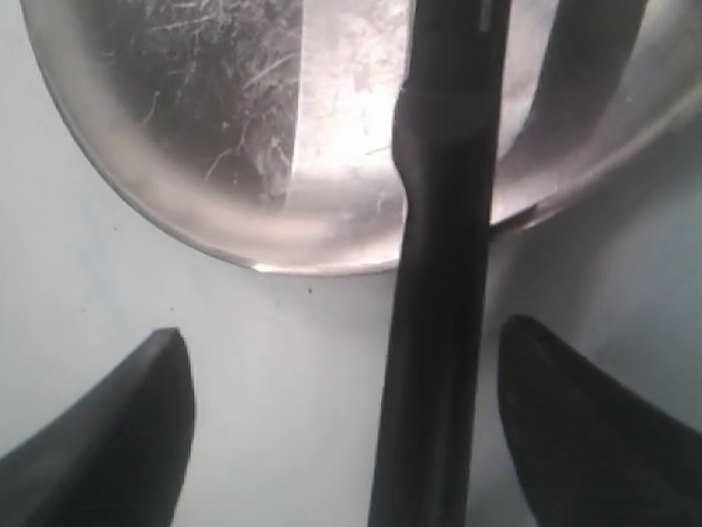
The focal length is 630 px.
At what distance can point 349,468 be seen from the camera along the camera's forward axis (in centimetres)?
17.9

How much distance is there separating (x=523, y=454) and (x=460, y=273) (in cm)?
3.3

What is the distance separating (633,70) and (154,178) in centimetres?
14.4

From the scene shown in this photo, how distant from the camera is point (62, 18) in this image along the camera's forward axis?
0.723 ft

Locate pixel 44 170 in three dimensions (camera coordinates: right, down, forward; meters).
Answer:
(-0.130, -0.039, 0.264)

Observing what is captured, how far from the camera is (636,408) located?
88 millimetres

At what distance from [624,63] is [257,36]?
103 mm

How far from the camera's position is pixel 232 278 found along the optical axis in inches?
8.03

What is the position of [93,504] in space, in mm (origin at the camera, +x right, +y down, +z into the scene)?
(-30, 28, 74)

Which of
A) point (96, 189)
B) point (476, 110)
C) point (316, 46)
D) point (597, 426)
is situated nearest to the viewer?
point (597, 426)

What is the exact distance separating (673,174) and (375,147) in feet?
0.23

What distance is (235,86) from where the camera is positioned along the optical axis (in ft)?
0.62

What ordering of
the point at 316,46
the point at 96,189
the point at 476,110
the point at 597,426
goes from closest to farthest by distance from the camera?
the point at 597,426
the point at 476,110
the point at 316,46
the point at 96,189

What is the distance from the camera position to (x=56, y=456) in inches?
3.15

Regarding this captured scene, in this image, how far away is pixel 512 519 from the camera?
15.2cm

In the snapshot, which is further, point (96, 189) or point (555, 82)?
point (96, 189)

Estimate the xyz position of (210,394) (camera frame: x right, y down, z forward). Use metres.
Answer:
(-0.047, 0.043, 0.210)

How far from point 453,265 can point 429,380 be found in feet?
0.07

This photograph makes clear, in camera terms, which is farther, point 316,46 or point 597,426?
point 316,46

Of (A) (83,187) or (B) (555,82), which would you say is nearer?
(B) (555,82)

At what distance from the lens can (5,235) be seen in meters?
0.28

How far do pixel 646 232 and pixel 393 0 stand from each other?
0.279 feet

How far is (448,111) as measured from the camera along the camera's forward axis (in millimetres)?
116
